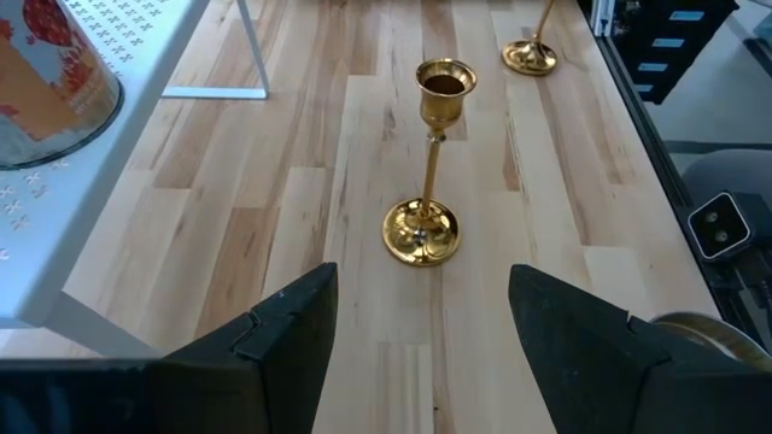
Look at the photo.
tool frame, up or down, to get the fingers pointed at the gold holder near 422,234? down
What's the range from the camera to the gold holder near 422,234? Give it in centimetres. 32.7
